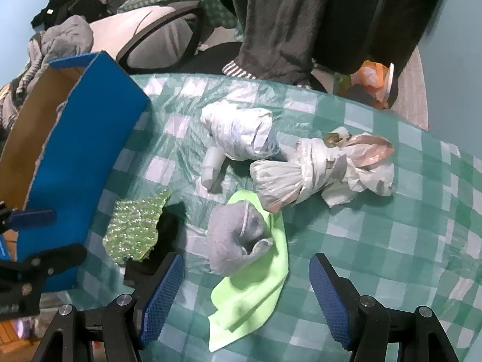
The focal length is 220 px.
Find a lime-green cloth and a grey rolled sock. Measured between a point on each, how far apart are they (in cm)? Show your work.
Lime-green cloth: at (252, 291), depth ≈ 19.0 cm
Grey rolled sock: at (236, 236), depth ≈ 15.8 cm
Difference across the image ≈ 5.9 cm
Depth difference = 19.0 - 15.8 = 3.2 cm
Distance = √(difference across the image² + depth difference²) = √(5.9² + 3.2²) = 6.7 cm
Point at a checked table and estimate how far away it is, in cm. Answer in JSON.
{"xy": [414, 273], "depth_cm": 17.1}
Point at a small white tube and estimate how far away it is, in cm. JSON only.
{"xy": [211, 170], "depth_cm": 20.9}
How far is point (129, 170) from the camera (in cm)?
24.6
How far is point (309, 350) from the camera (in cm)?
17.7
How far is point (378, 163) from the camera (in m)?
0.17
